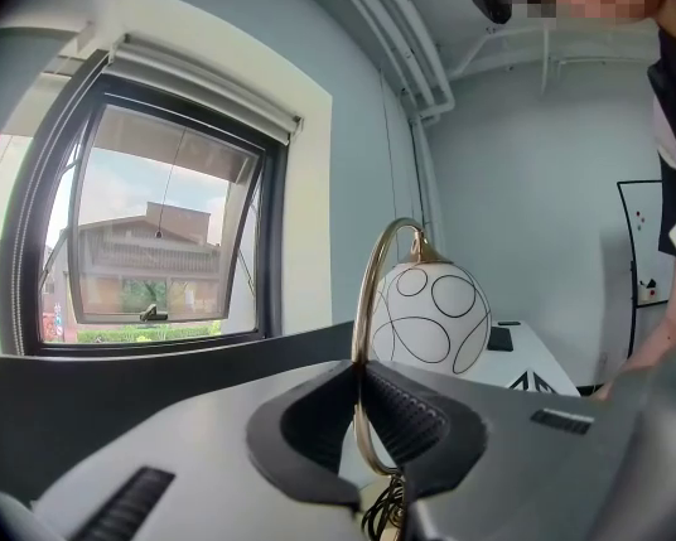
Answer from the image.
From where the picture was taken, the spot at pixel (486, 192) is about 4 ft away.
The distance between the lens and the spot at pixel (507, 262) is 4 ft.
The estimated depth of the spot at pixel (407, 151) from the camera is 4 ft.
When the spot at pixel (462, 105) and the spot at pixel (273, 148) are compared by distance to the camera, the closer is the spot at pixel (273, 148).
As the crow flies, the spot at pixel (462, 105) to the spot at pixel (486, 192) is 3 ft.
